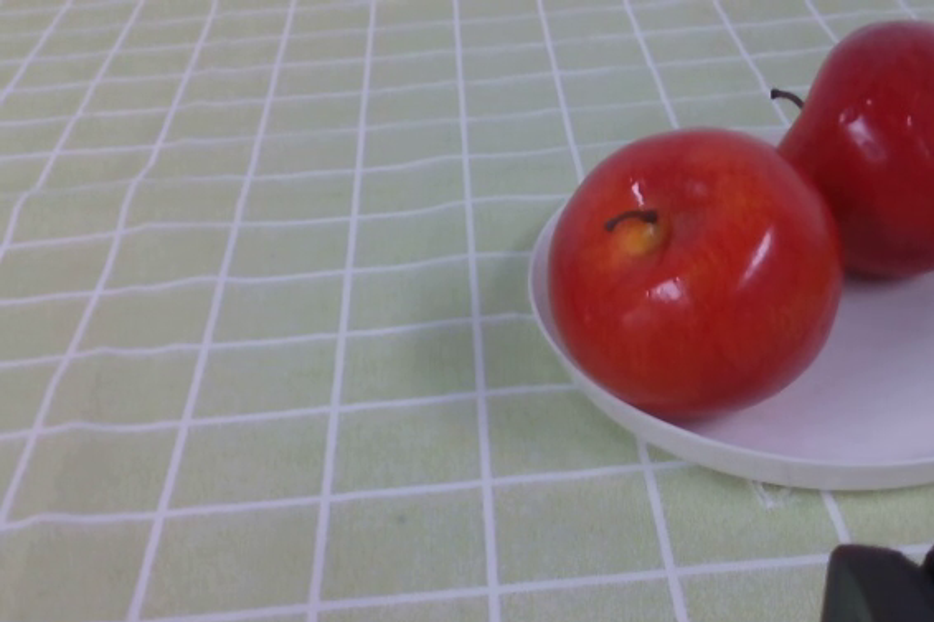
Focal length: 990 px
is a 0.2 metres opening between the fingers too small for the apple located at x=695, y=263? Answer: no
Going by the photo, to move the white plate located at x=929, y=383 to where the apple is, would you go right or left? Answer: left
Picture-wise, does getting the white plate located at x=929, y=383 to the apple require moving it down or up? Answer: up
